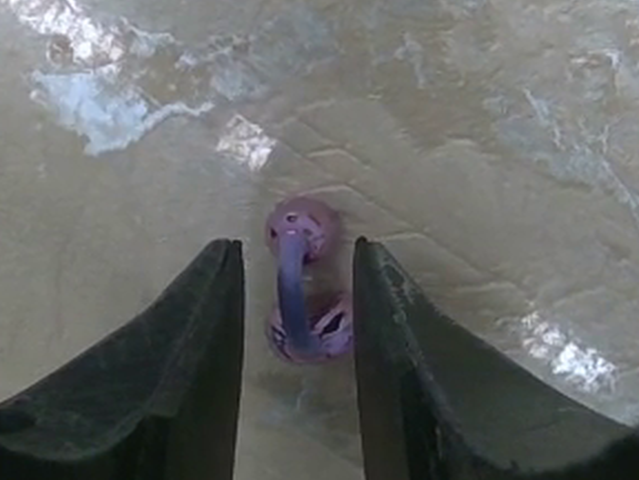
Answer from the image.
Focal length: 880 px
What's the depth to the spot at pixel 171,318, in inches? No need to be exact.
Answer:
4 in
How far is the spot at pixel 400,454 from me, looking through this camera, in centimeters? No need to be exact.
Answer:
9 cm
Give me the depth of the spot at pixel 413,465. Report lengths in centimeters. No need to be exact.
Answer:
8 cm
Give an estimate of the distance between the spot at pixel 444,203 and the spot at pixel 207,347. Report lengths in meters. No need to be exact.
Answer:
0.08 m
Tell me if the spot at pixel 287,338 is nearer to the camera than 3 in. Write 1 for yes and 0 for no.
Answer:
0
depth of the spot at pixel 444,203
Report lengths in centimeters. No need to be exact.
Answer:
16 cm
